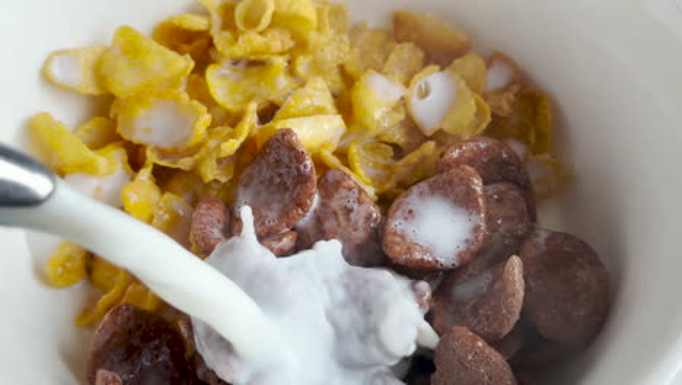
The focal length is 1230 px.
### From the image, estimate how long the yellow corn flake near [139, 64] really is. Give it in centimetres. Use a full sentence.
Along its longest axis, the yellow corn flake near [139, 64] measures 2.3 centimetres.

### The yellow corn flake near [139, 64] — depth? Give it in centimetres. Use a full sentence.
The photo places the yellow corn flake near [139, 64] at a depth of 30.4 centimetres.

